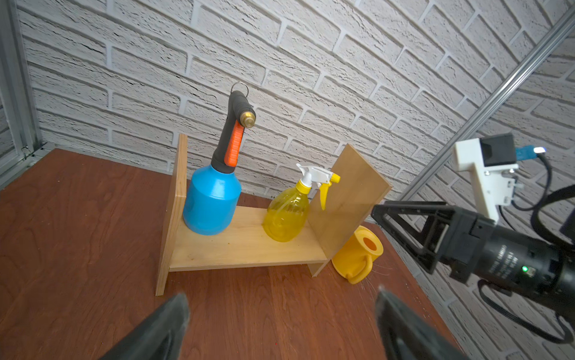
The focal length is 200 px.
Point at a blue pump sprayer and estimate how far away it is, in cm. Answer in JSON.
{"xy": [214, 190], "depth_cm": 33.6}
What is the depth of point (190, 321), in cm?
34.4
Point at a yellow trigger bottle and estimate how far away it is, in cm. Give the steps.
Location: (286, 216)
Opposite edges: (275, 240), (322, 168)
Apparent size = sqrt((322 - 275)^2 + (240 - 168)^2) = 86 px
Physical size: about 18.2 cm
Distance from the camera = focal length * physical size / apparent size = 200 * 18.2 / 86 = 42.3 cm
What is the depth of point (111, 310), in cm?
31.2
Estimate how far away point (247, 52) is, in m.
0.468
